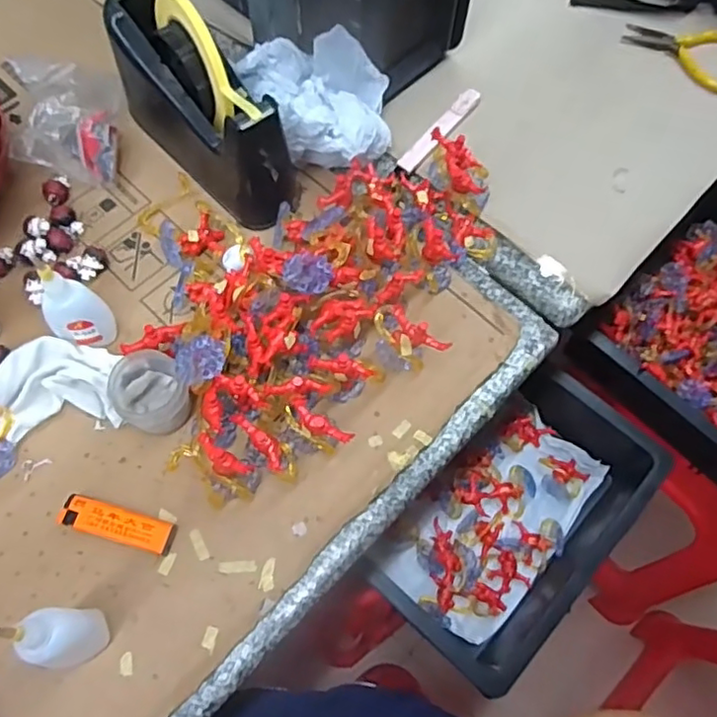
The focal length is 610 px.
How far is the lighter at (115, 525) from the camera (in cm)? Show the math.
Endpoints: (63, 508), (172, 541)
True span ~ 8.1 cm
Apparent span = sqrt((172 - 63)**2 + (541 - 508)**2) = 114 px
Distance = focal length * true span / apparent span = 610 * 8.1 / 114 = 43.3 cm
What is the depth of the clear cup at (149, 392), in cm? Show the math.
Endpoints: (150, 350), (150, 434)
True span ~ 6.3 cm
Apparent span = 434 - 350 = 84 px
Distance = focal length * true span / apparent span = 610 * 6.3 / 84 = 45.8 cm
